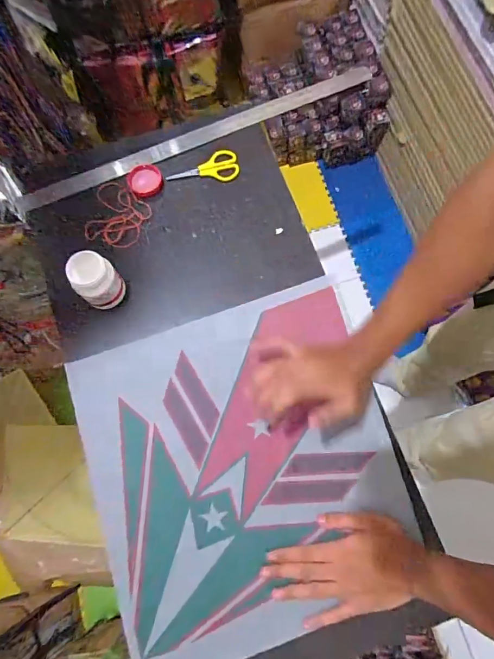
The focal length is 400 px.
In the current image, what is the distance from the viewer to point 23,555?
1.151 m

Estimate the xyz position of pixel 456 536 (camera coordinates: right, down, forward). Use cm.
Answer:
(64.7, 63.7, 124.8)

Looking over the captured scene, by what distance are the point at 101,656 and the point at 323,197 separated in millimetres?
1379

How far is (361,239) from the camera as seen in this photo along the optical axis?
1.400m

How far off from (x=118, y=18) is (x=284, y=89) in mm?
589

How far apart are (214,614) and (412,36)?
1412 mm

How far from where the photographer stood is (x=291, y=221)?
0.625m

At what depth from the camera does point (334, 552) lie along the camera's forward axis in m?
0.490

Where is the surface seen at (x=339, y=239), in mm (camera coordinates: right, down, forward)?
(320, -315, 1409)

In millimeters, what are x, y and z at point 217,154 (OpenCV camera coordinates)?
(-47, -281, 649)

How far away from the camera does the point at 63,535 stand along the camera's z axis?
1.198 metres

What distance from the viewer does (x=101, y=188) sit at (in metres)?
0.662

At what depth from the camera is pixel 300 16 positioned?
4.323ft

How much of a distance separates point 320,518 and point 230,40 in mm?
1411

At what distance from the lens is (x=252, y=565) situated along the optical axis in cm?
50.0

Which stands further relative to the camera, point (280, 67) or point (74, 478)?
point (280, 67)

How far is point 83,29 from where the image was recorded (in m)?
1.090

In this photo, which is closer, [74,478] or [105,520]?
[105,520]

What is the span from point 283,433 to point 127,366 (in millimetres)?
232

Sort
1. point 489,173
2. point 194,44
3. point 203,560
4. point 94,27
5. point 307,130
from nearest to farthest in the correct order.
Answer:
point 489,173 < point 203,560 < point 94,27 < point 194,44 < point 307,130

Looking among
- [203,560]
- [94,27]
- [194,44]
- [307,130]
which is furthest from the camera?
[307,130]

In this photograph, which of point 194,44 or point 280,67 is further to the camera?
point 280,67

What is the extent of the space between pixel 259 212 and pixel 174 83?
0.934 meters
